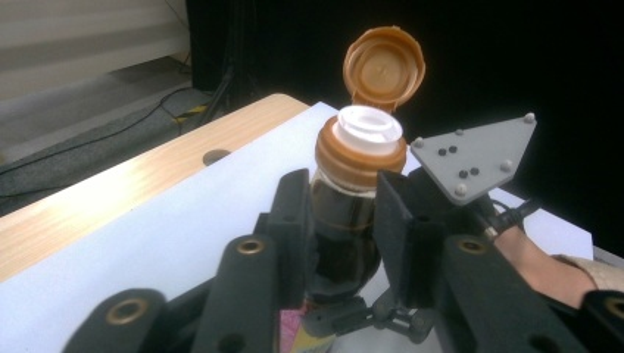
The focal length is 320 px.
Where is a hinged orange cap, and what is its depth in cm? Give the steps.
Location: (384, 61)
Edge pixels: (346, 58), (422, 77)
Size in pixels = sqrt((422 - 346)**2 + (77 - 58)**2) = 78 px
True size ~ 3.7 cm
Depth = focal length * true size / size in pixels = 320 * 3.7 / 78 = 15.2 cm
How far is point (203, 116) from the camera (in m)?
1.496
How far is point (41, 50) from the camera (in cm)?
115.8
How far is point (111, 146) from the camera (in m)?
1.403
